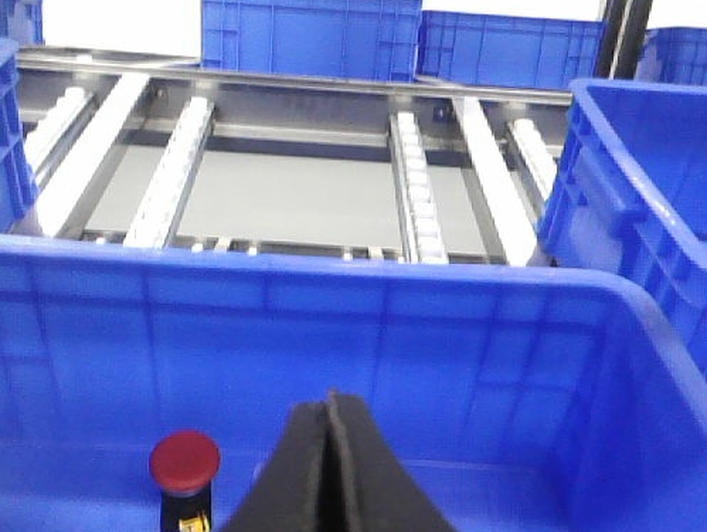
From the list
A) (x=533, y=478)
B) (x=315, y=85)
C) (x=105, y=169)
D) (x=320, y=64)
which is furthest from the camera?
(x=320, y=64)

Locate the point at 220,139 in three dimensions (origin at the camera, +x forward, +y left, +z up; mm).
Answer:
(1029, 198, 188)

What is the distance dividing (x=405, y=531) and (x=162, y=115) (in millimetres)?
1021

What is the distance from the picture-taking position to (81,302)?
1.310ft

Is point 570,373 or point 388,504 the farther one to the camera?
point 570,373

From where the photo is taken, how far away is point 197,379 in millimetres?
436

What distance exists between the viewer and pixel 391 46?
136.5 centimetres

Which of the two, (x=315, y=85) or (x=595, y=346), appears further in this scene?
(x=315, y=85)

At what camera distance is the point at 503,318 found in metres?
0.41

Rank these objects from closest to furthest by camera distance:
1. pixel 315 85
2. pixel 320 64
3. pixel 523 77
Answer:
1. pixel 315 85
2. pixel 320 64
3. pixel 523 77

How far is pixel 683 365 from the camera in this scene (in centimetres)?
35.4

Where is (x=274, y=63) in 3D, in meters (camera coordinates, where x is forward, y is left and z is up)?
(1.359, 0.155, 0.396)

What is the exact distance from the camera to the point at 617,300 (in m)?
0.40

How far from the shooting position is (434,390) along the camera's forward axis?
0.45 metres

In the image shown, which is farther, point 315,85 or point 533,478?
point 315,85

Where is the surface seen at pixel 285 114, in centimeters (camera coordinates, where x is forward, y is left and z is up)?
(103.8, 10.2, 22.7)

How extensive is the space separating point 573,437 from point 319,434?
39.2 centimetres

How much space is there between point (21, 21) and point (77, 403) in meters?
1.62

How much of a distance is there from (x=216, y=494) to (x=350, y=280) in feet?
0.57

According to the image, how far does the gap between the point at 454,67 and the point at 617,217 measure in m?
1.27

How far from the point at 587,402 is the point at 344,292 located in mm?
165

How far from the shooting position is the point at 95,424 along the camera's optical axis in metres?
0.46

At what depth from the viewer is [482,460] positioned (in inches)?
19.09
